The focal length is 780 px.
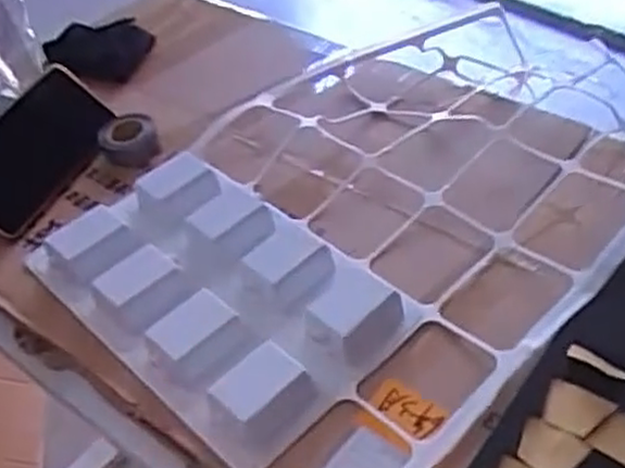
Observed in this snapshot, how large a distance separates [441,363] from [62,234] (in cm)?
30.1

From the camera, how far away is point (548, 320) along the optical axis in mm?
503

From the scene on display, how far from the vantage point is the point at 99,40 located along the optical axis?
0.790m

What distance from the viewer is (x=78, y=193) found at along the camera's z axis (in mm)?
666

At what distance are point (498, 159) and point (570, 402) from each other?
22.9cm

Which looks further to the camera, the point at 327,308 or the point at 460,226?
the point at 460,226

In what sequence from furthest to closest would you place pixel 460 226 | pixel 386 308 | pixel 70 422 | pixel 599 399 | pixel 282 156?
pixel 70 422 → pixel 282 156 → pixel 460 226 → pixel 386 308 → pixel 599 399

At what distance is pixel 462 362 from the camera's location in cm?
49.8

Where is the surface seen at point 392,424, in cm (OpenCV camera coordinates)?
(5.1, 11.9, 48.3)

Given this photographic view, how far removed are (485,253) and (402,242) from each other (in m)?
0.065

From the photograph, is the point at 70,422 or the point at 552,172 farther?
the point at 70,422

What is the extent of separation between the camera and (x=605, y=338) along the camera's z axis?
0.481 metres

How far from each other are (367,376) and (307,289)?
0.077 metres

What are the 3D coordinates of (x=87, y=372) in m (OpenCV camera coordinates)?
(-0.153, 0.095, 0.547)

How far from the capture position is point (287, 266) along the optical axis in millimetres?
552

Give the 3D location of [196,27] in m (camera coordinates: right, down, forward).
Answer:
(-0.121, -0.217, 0.828)

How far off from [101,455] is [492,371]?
0.785 meters

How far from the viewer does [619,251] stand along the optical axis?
0.528m

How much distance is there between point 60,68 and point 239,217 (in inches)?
9.35

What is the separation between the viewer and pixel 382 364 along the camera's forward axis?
0.508 metres

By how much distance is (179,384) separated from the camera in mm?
511

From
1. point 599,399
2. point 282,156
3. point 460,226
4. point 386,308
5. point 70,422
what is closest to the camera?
point 599,399

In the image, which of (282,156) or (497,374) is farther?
(282,156)
